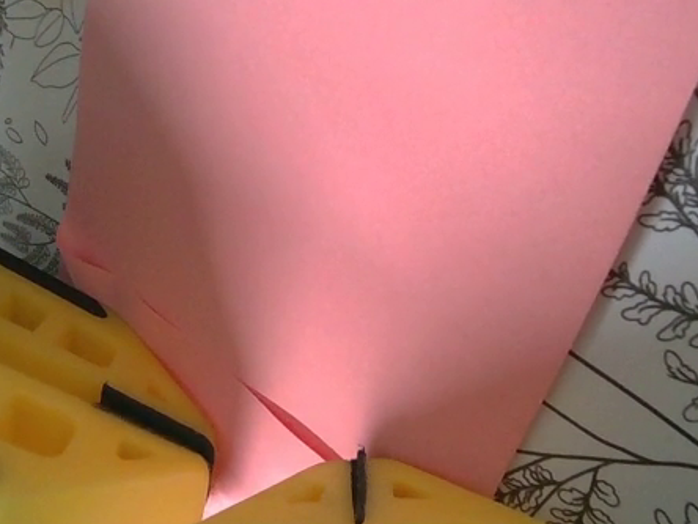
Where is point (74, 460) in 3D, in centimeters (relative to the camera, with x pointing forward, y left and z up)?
(8.3, 3.7, -2.7)

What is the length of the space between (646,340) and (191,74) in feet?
0.26

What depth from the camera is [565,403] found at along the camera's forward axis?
0.08 metres

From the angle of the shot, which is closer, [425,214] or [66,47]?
[425,214]

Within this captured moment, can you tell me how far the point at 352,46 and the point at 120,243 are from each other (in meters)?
0.06

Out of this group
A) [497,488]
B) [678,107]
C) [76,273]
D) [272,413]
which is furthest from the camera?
[76,273]

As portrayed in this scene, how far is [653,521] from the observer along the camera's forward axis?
73 millimetres

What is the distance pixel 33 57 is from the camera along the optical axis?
123 millimetres

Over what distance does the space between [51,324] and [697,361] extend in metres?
0.10

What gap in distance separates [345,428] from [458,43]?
0.192ft

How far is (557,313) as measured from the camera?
0.07m

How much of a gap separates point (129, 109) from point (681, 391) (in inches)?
3.80

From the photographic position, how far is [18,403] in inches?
3.41

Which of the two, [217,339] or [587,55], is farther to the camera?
[217,339]

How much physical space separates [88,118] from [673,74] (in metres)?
0.10

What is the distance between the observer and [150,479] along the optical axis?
0.09 meters

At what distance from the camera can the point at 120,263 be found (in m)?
0.12

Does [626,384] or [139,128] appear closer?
[626,384]

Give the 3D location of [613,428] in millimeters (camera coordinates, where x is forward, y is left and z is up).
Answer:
(74, -32, -20)

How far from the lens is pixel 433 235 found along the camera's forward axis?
8.2 centimetres

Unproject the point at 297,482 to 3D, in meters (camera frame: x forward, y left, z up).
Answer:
(0.082, 0.007, -0.029)

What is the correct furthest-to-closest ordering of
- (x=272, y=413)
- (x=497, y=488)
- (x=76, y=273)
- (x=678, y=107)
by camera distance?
(x=76, y=273) → (x=272, y=413) → (x=497, y=488) → (x=678, y=107)

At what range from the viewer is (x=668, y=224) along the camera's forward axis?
0.07 metres
